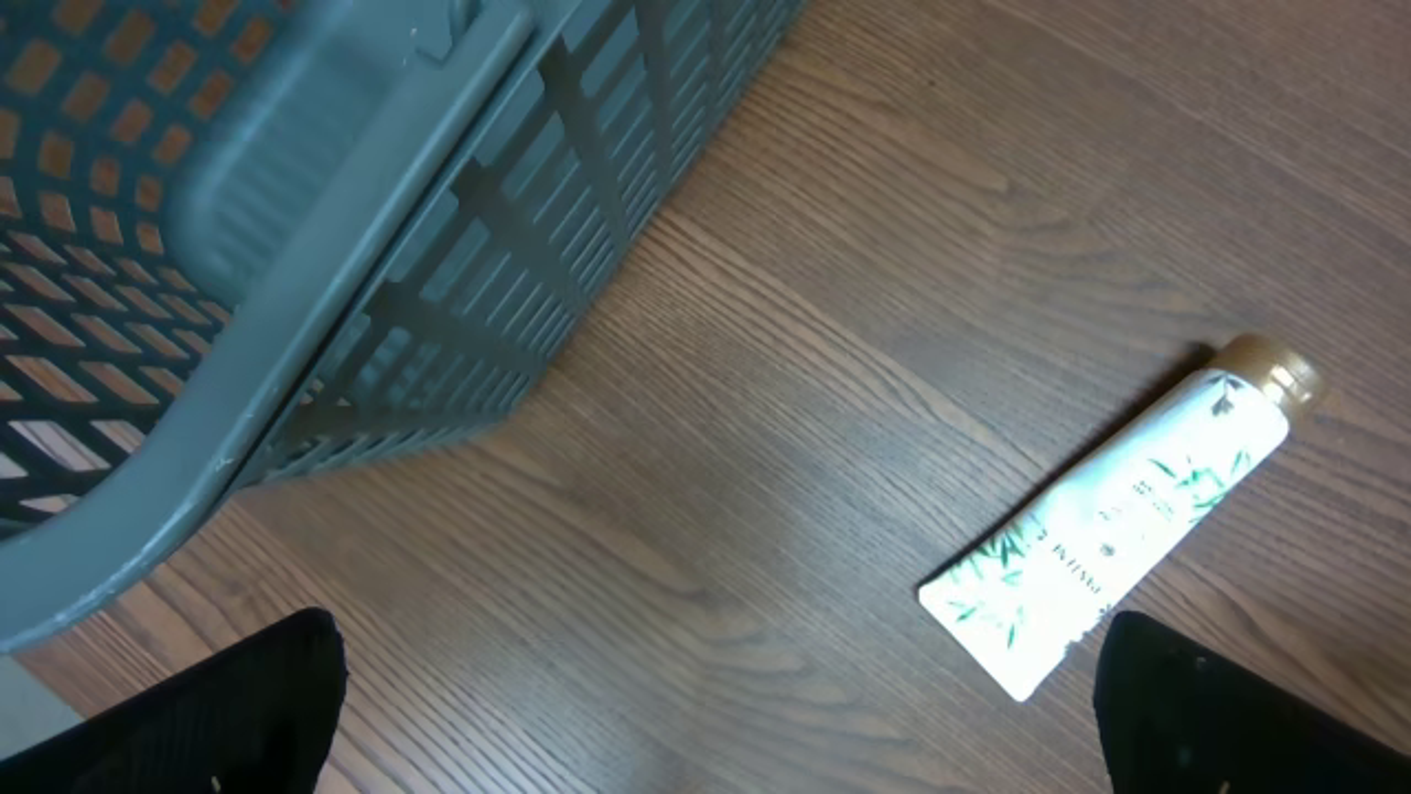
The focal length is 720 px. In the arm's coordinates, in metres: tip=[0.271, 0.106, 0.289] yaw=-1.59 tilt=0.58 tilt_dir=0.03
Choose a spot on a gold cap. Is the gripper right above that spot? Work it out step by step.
Gold cap: pixel (1262, 360)
Where the gripper would land: (722, 526)
Gap right in the image ≈ 0.263 m
Gap up in the image ≈ 0.085 m
Image right, in the arm's axes = (cos(yaw), sin(yaw)) = (cos(-1.59), sin(-1.59)) = (-0.019, -1.000)
Image up, in the arm's axes = (-sin(yaw), cos(yaw)) = (1.000, -0.019)
Move = gap right * image right + gap up * image up = 0.263 * (-0.019, -1.000) + 0.085 * (1.000, -0.019) = (0.080, -0.265) m
Goal = tip + move = (0.271, 0.106) + (0.080, -0.265) = (0.351, -0.159) m
Length of the move = sqrt(0.080^2 + (-0.265)^2) = 0.277 m
Lined up (within 0.02 m)? 0.277 >= 0.02, so no
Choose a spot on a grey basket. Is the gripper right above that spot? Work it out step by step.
Grey basket: pixel (336, 188)
Where the gripper would land: (722, 526)
Gap right in the image ≈ -0.074 m
Gap up in the image ≈ 0.080 m
Image right, in the arm's axes = (cos(yaw), sin(yaw)) = (cos(-1.59), sin(-1.59)) = (-0.019, -1.000)
Image up, in the arm's axes = (-sin(yaw), cos(yaw)) = (1.000, -0.019)
Move = gap right * image right + gap up * image up = -0.074 * (-0.019, -1.000) + 0.080 * (1.000, -0.019) = (0.081, 0.072) m
Goal = tip + move = (0.271, 0.106) + (0.081, 0.072) = (0.352, 0.178) m
Length of the move = sqrt(0.081^2 + 0.072^2) = 0.108 m
Lined up (within 0.02 m)? 0.108 >= 0.02, so no
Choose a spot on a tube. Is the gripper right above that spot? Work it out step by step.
Tube: pixel (1026, 594)
Where the gripper would land: (722, 526)
Gap right in the image ≈ 0.154 m
Gap up in the image ≈ -0.031 m
Image right, in the arm's axes = (cos(yaw), sin(yaw)) = (cos(-1.59), sin(-1.59)) = (-0.019, -1.000)
Image up, in the arm's axes = (-sin(yaw), cos(yaw)) = (1.000, -0.019)
Move = gap right * image right + gap up * image up = 0.154 * (-0.019, -1.000) + (-0.031) * (1.000, -0.019) = (-0.034, -0.153) m
Goal = tip + move = (0.271, 0.106) + (-0.034, -0.153) = (0.237, -0.047) m
Length of the move = sqrt((-0.034)^2 + (-0.153)^2) = 0.157 m
Lined up (within 0.02 m)? 0.157 >= 0.02, so no
